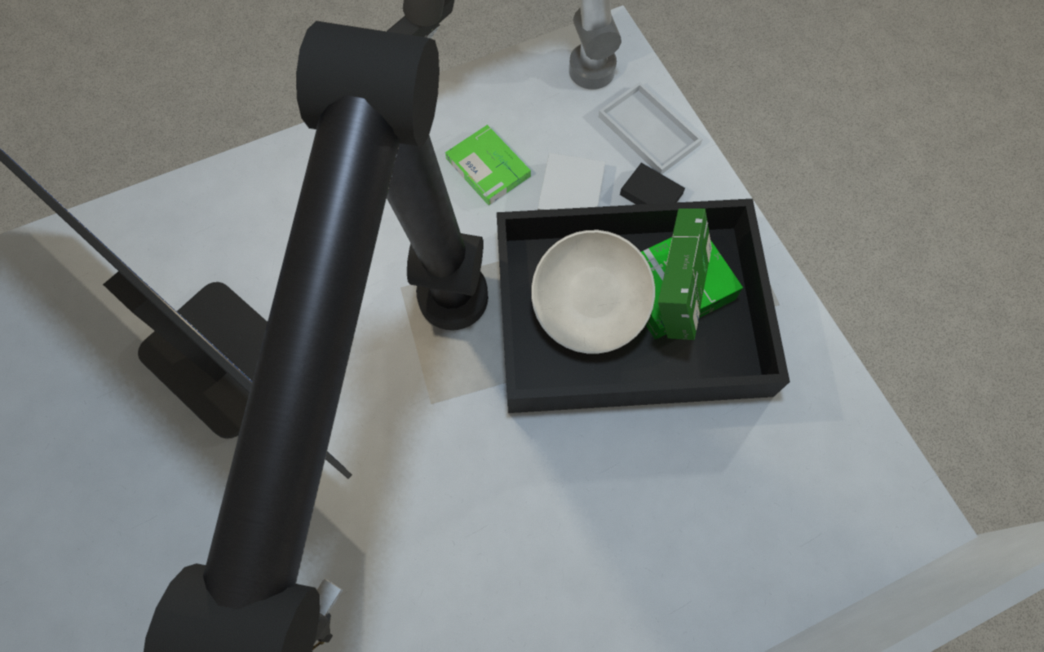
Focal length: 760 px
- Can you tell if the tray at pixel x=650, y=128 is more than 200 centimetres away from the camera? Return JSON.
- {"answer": false}
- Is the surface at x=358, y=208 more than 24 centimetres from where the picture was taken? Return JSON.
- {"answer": true}
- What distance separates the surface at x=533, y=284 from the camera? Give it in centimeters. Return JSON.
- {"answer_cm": 113.0}
